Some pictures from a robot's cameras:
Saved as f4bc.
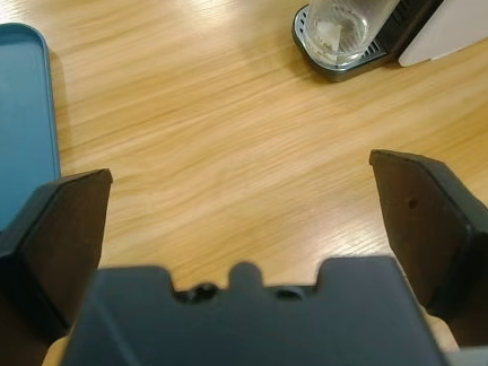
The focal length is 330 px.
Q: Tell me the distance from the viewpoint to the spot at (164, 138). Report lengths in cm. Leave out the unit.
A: 31.5
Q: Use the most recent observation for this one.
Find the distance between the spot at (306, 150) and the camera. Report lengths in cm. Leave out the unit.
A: 32.5
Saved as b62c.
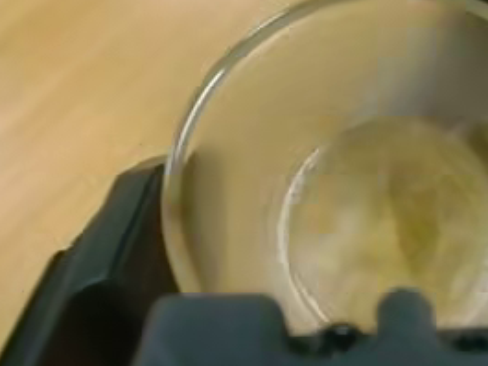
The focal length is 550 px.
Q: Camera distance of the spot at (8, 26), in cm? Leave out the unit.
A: 24.6
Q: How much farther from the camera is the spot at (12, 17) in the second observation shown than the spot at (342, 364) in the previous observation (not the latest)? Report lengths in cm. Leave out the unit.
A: 20.3
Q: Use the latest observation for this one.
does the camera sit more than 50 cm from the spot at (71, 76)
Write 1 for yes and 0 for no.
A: 0
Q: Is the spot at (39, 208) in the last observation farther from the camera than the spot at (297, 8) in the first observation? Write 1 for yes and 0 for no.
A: 0
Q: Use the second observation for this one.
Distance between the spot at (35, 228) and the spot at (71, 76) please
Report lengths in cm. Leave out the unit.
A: 6.0
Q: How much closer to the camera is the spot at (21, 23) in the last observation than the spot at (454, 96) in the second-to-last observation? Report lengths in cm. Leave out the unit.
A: 11.7
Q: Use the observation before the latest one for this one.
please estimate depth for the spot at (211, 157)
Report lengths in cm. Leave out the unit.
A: 31.3
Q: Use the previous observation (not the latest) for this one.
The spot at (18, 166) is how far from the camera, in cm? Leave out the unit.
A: 29.0
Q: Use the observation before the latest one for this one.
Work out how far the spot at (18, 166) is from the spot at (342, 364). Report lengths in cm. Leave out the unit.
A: 32.6
